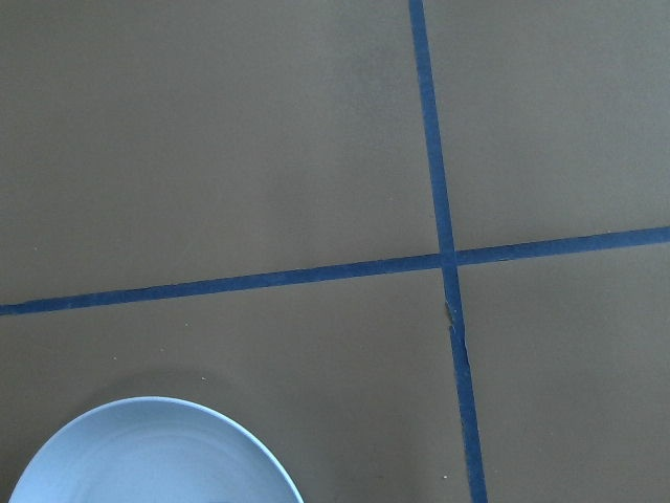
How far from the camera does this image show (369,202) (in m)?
0.35

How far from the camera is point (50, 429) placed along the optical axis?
36.7cm

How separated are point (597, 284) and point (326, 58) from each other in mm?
250

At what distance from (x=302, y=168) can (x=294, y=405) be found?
0.558 feet

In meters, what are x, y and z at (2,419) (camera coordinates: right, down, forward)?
(-0.259, 0.132, 0.373)

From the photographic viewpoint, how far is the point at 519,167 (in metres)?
0.33

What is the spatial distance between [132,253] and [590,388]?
337mm

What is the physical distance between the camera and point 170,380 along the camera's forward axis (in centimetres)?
35.6

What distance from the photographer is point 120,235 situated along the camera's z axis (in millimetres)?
375

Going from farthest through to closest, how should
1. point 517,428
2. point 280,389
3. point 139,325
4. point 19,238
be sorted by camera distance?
point 19,238 > point 139,325 > point 280,389 > point 517,428

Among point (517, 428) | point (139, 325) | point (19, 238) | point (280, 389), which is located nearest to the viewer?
point (517, 428)

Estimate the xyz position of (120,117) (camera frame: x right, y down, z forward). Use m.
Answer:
(-0.172, -0.105, 0.387)

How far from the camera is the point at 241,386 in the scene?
1.138 feet

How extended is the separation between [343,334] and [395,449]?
0.272ft

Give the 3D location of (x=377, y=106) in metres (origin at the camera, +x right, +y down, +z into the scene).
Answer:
(0.030, -0.105, 0.355)

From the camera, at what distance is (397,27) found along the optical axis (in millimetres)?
359

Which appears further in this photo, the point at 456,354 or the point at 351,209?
the point at 351,209

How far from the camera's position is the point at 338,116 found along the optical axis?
14.11 inches

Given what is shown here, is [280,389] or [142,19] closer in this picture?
[280,389]

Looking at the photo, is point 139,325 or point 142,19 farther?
point 142,19

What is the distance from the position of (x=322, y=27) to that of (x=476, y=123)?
138 mm

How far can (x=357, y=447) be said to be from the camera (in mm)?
329
